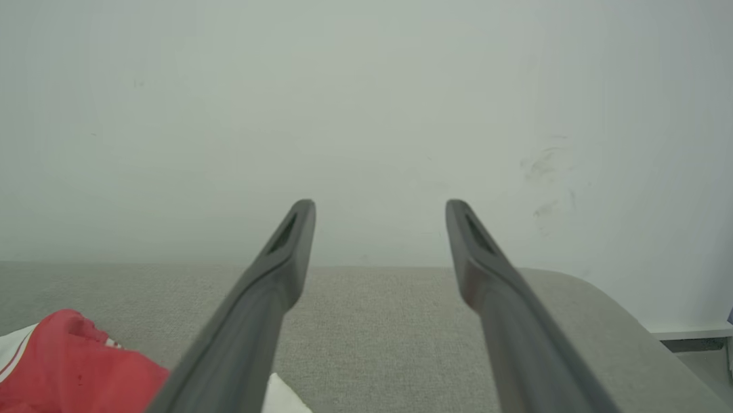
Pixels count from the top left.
measured depth of the garment at pixel (79,357)	23.2 cm
the point at (11,62) depth value	55.5 cm
the point at (725,110) vs the point at (666,334) closest	the point at (725,110)
